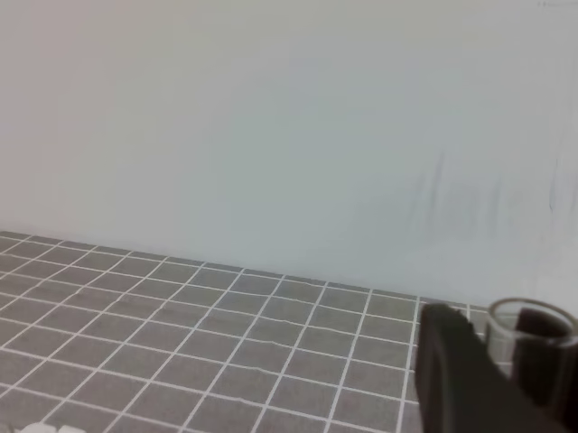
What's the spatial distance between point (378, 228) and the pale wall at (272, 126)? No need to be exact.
about 148 millimeters
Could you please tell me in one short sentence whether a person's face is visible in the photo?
No, there is no face visible in the photo.
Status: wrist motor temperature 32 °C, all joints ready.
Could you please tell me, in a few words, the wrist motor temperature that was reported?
32 °C
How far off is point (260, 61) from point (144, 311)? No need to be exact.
about 263 millimeters
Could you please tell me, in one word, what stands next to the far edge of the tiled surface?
Wall
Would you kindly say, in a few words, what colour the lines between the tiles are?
White or pale grey
